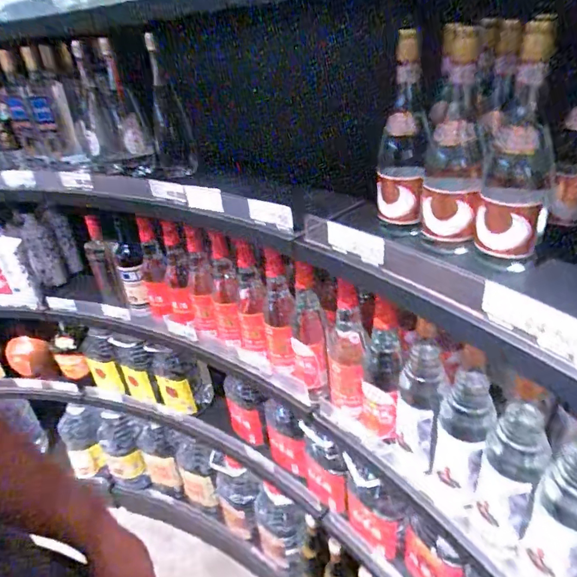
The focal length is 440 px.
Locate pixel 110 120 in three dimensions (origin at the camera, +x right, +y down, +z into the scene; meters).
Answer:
(-0.383, -0.362, 0.920)

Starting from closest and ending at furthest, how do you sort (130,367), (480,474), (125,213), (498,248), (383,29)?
1. (383,29)
2. (498,248)
3. (480,474)
4. (125,213)
5. (130,367)

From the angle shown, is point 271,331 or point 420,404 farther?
point 271,331

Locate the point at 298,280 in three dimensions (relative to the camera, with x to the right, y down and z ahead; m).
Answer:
(0.016, -0.014, 0.732)

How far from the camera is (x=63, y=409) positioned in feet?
4.47

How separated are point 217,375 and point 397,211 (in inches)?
28.73

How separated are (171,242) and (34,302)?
1.631 ft

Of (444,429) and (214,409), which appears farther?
(214,409)

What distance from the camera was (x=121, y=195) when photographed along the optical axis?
87.6 cm

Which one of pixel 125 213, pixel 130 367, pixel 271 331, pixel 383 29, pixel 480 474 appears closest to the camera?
pixel 383 29

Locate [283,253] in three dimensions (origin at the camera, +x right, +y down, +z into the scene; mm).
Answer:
(-8, -56, 699)

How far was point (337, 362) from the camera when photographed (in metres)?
0.72

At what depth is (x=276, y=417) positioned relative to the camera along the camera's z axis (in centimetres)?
97.7

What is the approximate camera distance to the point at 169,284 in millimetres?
966

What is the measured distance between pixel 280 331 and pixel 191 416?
20.49 inches

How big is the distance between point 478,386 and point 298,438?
49.9 cm

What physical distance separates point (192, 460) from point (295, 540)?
349 millimetres

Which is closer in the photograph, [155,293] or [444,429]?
[444,429]

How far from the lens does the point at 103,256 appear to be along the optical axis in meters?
0.99

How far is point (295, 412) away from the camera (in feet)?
2.85

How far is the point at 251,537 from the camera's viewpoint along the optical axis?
1217 mm

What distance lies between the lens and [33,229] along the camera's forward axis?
112.0 centimetres

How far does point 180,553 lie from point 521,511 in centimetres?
115.9
